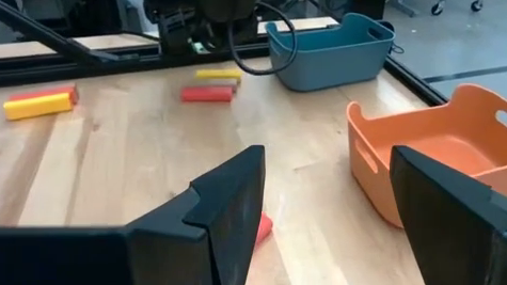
(1) Is there more horizontal room between the orange bin seen at (456,131) and the right edge of the photo than between it and the left edge?
Solution: No
(2) Someone sharing the camera's viewpoint is told to glance toward the orange bin seen at (456,131). With 12 o'clock straight ahead, should they glance nearer 3 o'clock or 9 o'clock?
Solution: 3 o'clock
